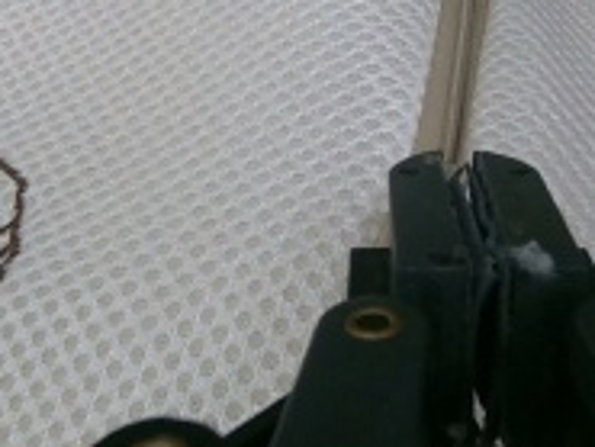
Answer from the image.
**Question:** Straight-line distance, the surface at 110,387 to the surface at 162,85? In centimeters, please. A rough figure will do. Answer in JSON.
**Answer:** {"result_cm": 7}

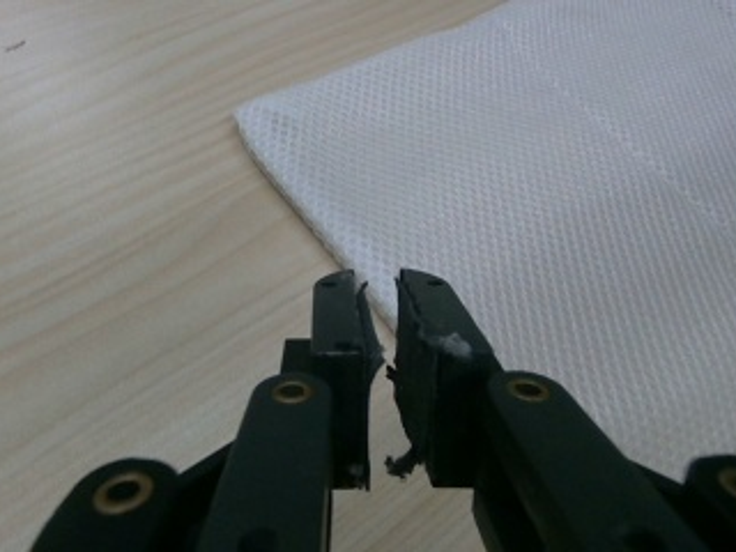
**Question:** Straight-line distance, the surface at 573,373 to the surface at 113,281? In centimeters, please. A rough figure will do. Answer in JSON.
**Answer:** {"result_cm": 15}

